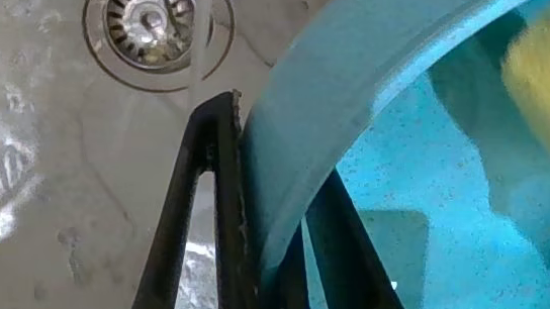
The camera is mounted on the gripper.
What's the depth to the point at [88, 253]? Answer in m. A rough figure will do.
Approx. 0.44 m
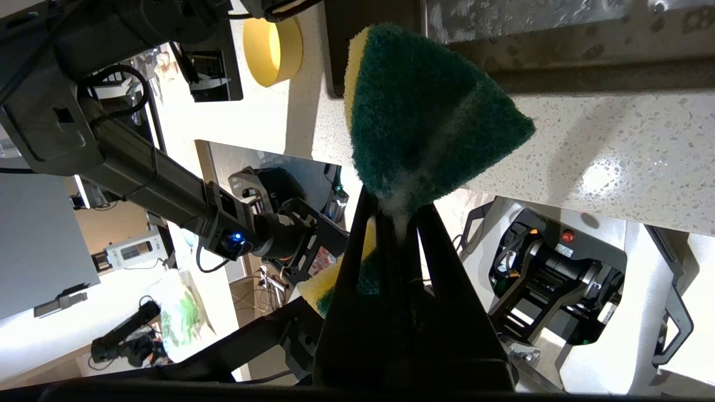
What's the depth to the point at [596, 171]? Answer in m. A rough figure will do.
Approx. 0.29 m
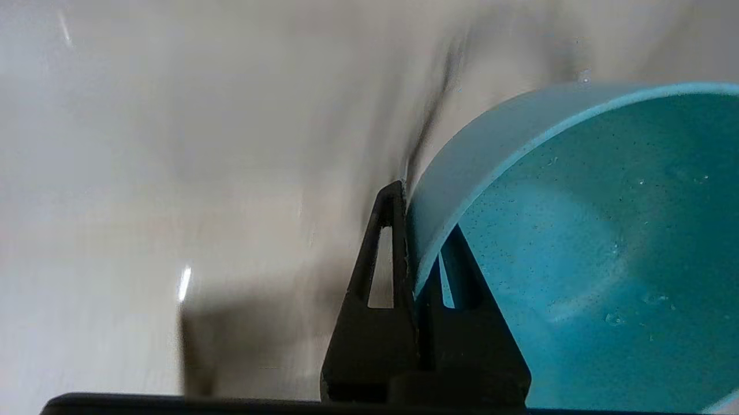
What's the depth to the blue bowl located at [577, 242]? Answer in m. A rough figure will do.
Approx. 0.16 m
